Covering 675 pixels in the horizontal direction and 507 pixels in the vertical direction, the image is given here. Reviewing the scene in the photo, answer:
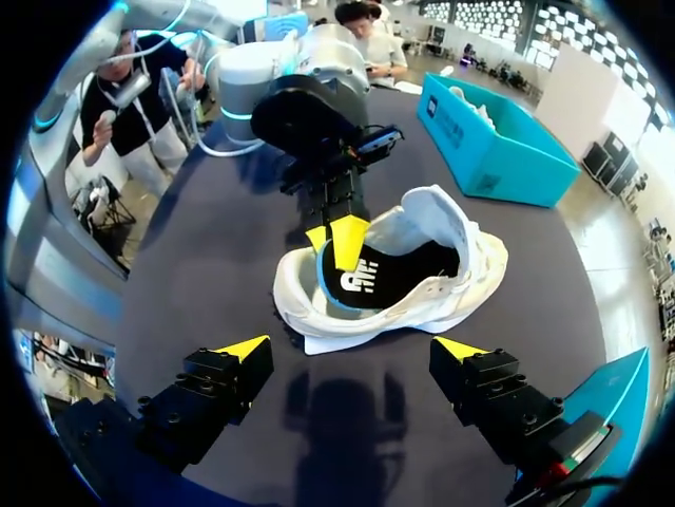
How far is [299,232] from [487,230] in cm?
30.9

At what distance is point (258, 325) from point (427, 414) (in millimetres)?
226

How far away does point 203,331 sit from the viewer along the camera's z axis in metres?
0.233

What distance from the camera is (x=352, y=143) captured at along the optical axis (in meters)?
0.170

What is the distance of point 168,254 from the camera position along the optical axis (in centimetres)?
28.6

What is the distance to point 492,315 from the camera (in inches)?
10.12

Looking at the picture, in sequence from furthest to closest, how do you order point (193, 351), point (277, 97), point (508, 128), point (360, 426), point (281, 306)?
point (508, 128)
point (193, 351)
point (360, 426)
point (281, 306)
point (277, 97)

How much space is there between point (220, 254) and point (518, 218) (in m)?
0.539

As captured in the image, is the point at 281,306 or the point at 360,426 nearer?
the point at 281,306

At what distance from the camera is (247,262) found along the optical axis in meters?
0.285

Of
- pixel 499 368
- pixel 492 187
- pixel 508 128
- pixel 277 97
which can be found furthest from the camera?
pixel 508 128

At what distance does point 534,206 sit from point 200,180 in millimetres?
748

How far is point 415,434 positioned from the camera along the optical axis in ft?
0.611

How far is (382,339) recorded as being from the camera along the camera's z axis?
24.3 cm

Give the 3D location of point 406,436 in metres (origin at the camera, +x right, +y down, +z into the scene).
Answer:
(0.061, 0.198, 0.185)

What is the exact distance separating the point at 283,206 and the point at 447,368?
32.2 cm

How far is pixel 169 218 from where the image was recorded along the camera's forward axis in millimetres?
323

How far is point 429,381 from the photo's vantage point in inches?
8.57

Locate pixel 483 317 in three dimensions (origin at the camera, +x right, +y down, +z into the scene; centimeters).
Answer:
(17.8, 7.8, 25.6)

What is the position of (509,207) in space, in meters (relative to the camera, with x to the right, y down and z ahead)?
(0.323, -0.107, 0.363)

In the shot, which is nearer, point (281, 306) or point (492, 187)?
point (281, 306)

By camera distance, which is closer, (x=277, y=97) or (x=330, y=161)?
(x=277, y=97)

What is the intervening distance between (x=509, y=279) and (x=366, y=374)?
258mm
